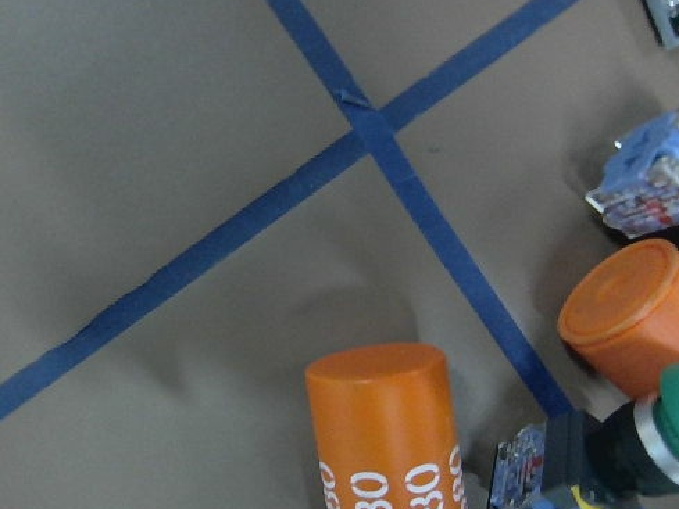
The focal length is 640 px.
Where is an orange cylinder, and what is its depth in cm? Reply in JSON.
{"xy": [381, 397], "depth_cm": 18.7}
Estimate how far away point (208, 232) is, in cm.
21.7
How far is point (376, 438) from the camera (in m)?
0.187
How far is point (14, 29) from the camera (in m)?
0.204
